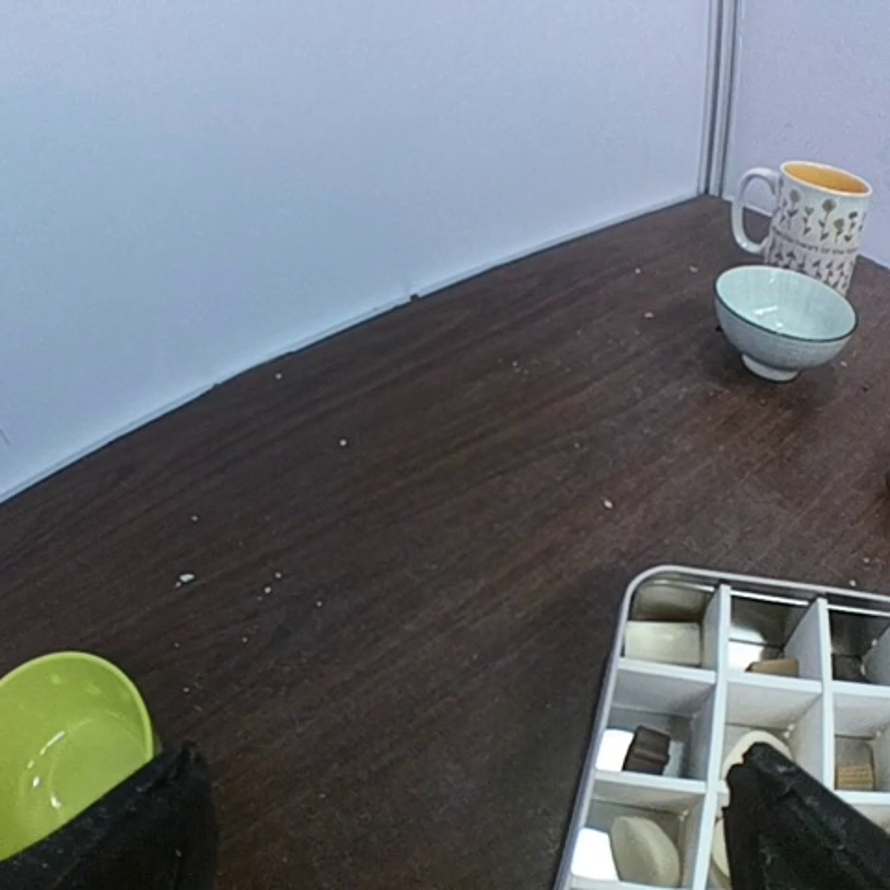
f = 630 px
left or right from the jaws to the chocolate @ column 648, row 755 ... right
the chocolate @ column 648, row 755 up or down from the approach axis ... down
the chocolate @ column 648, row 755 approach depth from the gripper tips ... 9.4 cm
